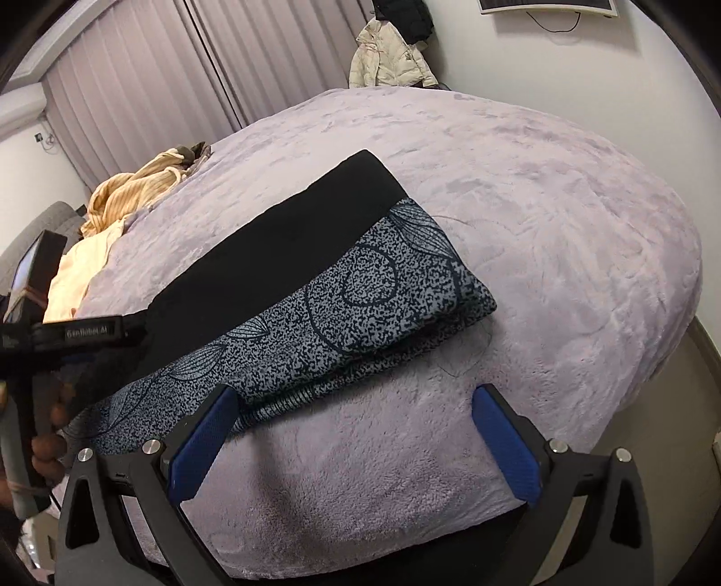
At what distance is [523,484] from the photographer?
0.056m

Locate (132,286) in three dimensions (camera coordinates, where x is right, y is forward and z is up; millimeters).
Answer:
(-310, 300, 31)

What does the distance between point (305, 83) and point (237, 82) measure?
1.518 feet

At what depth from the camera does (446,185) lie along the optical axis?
181mm

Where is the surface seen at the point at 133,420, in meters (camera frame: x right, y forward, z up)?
(-0.133, 0.120, -0.068)

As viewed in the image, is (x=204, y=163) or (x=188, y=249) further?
(x=204, y=163)

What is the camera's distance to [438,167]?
0.661 feet

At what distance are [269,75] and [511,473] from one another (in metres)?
2.090

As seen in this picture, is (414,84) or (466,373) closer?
(466,373)

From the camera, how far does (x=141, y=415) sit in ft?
0.397

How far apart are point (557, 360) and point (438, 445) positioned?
6.1 centimetres

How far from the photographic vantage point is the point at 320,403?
114mm

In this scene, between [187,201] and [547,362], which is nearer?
[547,362]

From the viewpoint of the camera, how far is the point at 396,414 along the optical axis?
10.4cm

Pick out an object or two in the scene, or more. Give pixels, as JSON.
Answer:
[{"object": "folded blue speckled cloth", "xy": [369, 298]}, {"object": "cream jacket", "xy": [387, 59]}, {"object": "pants", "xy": [279, 253]}]

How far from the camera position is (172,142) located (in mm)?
1358

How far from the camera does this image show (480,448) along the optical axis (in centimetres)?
8.7

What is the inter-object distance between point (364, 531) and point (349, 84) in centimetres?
220.2
